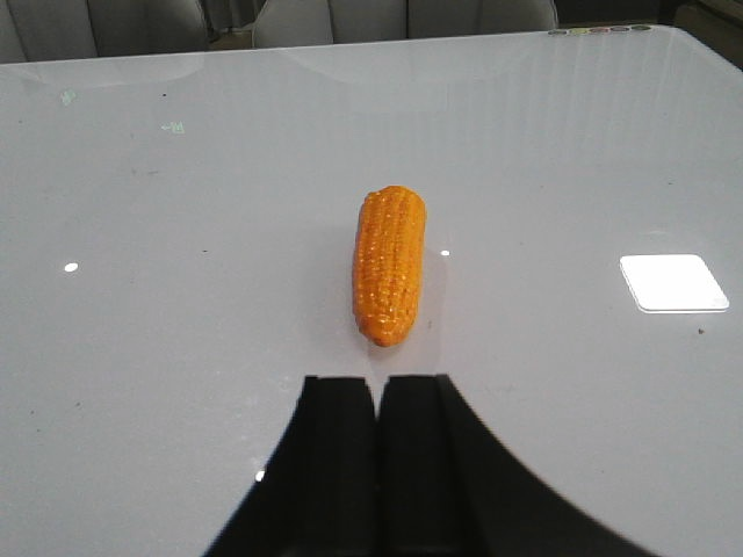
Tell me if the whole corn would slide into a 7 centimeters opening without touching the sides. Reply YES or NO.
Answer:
YES
